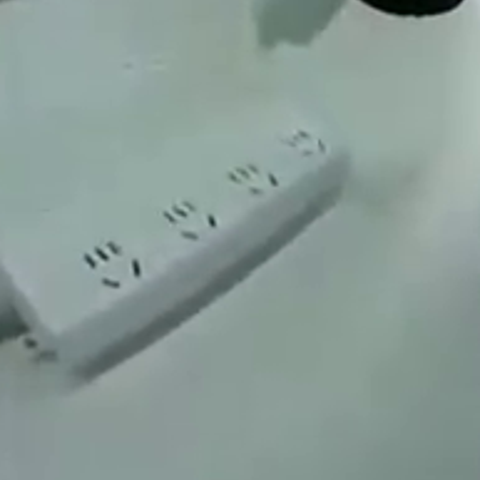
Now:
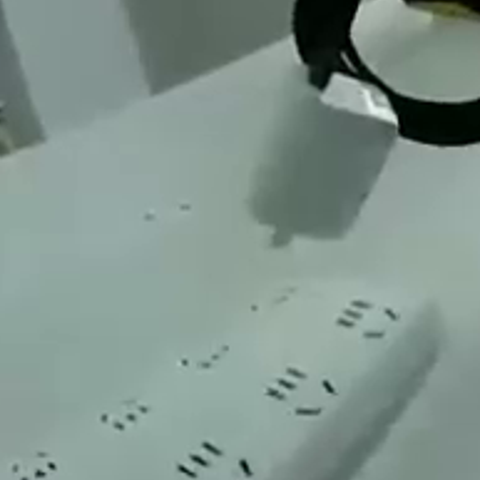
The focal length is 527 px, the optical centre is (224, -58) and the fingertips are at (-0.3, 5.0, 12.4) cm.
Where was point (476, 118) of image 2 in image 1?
out of view
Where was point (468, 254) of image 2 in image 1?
[381, 109]
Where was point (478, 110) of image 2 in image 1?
out of view
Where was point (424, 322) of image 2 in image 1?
[339, 160]
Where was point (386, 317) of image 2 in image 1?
[318, 145]
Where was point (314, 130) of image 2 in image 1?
out of view
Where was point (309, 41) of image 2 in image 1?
out of view
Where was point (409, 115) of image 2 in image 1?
out of view
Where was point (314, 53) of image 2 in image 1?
out of view
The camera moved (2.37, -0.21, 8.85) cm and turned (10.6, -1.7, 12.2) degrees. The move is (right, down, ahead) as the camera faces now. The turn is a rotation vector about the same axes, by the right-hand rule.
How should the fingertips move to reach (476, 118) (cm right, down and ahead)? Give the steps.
In image 1: out of view, so can't triangulate
Depth ≈ 14.4 cm
Right of the camera ≈ 7.8 cm
Down from the camera ≈ 5.4 cm
From the fingertips = (right, down, depth) - fingertips = (7.8, 5.4, 14.4) - (-0.3, 5.0, 12.4) = (8.1, 0.4, 2.0) cm
If I closed now, would that point be between the fingertips? no
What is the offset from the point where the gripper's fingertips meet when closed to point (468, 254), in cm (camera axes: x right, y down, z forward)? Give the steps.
In image 1: (381, 109)
Lens distortion: too large to triangulate
Depth ≈ 22.3 cm
Right of the camera ≈ 13.0 cm
Down from the camera ≈ 16.7 cm
From the fingertips = (right, down, depth) - fingertips = (13.0, 16.7, 22.3) - (-0.3, 5.0, 12.4) = (13.3, 11.7, 9.9) cm
If I closed now, would that point be between the fingertips? no
